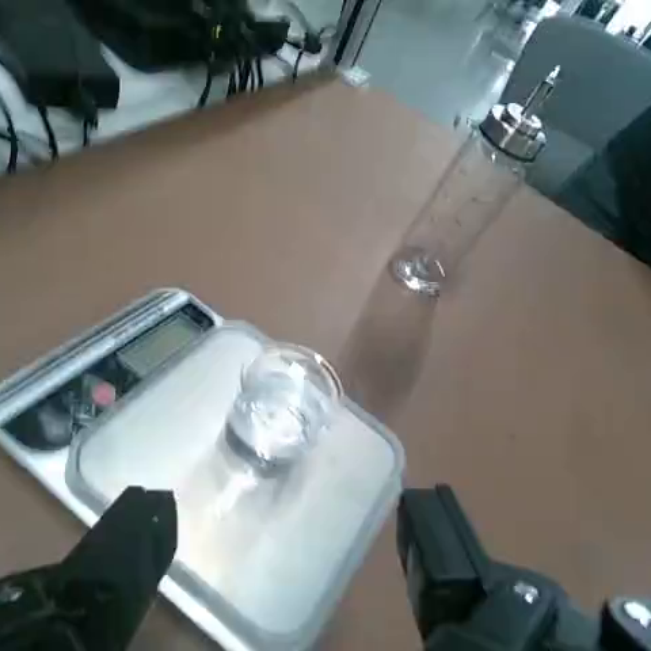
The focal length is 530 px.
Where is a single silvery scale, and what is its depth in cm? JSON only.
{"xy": [158, 448], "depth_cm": 27.1}
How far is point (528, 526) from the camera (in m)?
0.369
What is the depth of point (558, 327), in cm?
55.5
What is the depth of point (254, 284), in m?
0.421
